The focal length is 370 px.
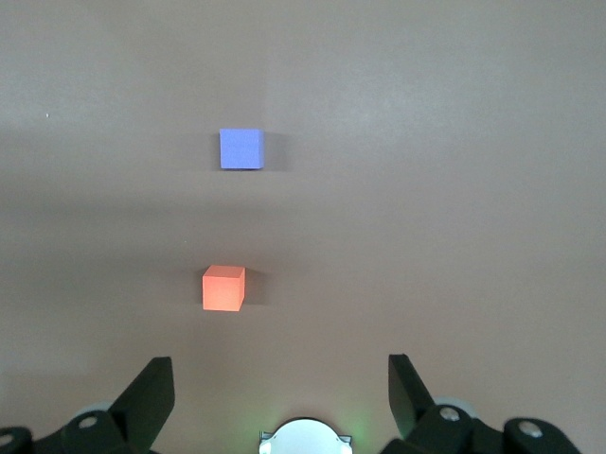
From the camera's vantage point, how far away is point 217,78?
1.956ft

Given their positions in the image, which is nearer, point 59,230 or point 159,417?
point 159,417

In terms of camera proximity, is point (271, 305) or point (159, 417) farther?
point (271, 305)

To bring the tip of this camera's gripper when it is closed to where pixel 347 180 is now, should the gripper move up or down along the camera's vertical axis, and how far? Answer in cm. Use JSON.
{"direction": "up", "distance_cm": 14.2}

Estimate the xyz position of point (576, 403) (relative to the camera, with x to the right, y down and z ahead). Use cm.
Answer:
(52.9, 34.2, 70.9)

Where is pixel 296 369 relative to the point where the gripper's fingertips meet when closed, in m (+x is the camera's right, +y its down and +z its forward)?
(-0.006, 0.213, 0.544)

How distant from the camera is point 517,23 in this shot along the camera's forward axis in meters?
0.568

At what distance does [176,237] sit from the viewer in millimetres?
657

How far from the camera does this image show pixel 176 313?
0.688 meters

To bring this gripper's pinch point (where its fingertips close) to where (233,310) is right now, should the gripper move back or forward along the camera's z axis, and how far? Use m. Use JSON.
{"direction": "forward", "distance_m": 0.455}

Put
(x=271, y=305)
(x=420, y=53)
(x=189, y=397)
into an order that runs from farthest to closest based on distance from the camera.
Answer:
(x=189, y=397) → (x=271, y=305) → (x=420, y=53)

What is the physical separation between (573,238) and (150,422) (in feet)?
2.416

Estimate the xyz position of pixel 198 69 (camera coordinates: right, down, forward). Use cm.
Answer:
(-17.4, -26.0, 59.4)

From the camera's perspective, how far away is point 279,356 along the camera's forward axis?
70.2 centimetres

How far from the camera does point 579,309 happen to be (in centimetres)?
66.8

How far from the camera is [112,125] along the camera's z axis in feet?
2.023

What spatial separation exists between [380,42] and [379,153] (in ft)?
0.574

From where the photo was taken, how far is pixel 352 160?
2.035 ft

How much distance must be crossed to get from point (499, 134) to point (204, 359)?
66.9cm

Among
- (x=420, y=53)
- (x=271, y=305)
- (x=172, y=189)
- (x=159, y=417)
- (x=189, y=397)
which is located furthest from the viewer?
(x=189, y=397)

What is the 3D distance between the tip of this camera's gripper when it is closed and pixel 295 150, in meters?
0.494

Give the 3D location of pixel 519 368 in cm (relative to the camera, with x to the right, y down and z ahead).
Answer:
(41.0, 26.9, 69.6)

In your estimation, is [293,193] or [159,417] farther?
[293,193]

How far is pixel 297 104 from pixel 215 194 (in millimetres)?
207

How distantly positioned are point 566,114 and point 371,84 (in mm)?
325

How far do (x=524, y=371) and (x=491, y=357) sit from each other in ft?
0.234

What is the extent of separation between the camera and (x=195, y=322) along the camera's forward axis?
2.267ft
